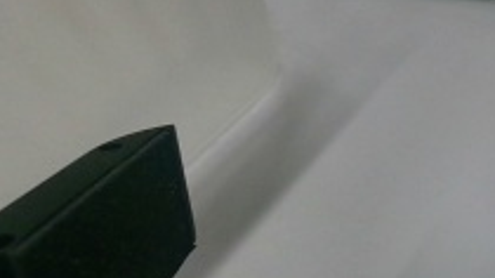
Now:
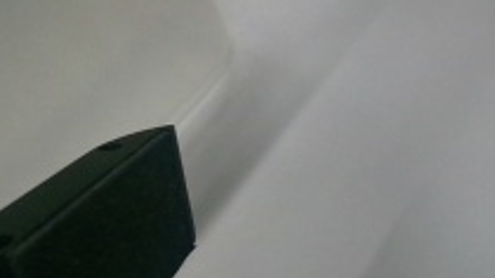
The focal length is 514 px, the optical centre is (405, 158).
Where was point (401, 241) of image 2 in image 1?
[434, 255]
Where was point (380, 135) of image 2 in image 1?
[416, 157]
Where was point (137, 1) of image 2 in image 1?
[209, 16]
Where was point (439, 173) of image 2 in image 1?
[471, 195]
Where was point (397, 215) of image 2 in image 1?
[430, 231]
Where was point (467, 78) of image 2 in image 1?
out of view
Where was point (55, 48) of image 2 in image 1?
[136, 52]
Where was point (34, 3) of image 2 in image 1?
[127, 11]
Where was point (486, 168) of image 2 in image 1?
out of view
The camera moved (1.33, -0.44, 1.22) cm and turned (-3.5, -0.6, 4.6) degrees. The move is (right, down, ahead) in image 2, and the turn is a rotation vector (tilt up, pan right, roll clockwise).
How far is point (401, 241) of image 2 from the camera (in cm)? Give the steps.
Same point in image 1: (434, 255)
Lens distortion: small
Without the rotation = (434, 255) rotated by (3.5, 0.6, -4.6) degrees = (445, 220)
Disparity in x = 445 - 401 = 44 px
Pixels from centre = 445 - 405 = 40 px
Depth = (focal length * move right - pixels from centre * move ahead) / disparity = (514 * 1.33 - 40 * 1.22) / 44 = (683.62 - 48.8) / 44 = 634.82 / 44 = 14.4 cm
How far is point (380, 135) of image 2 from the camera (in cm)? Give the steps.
Same point in image 1: (416, 157)
Lens distortion: small
Without the rotation = (416, 157) rotated by (3.5, 0.6, -4.6) degrees = (420, 124)
Disparity in x = 420 - 380 = 40 px
Pixels from centre = 420 - 405 = 15 px
Depth = (focal length * move right - pixels from centre * move ahead) / disparity = (514 * 1.33 - 15 * 1.22) / 40 = (683.62 - 18.3) / 40 = 665.32 / 40 = 16.6 cm
